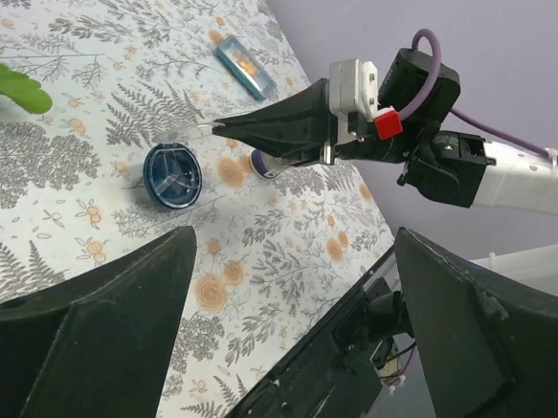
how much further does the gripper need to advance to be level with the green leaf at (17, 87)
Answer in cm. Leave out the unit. 17.8
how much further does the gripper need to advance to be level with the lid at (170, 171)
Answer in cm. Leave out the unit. 18.7
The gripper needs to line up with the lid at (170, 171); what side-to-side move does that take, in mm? left 135
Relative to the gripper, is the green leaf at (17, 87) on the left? Yes.
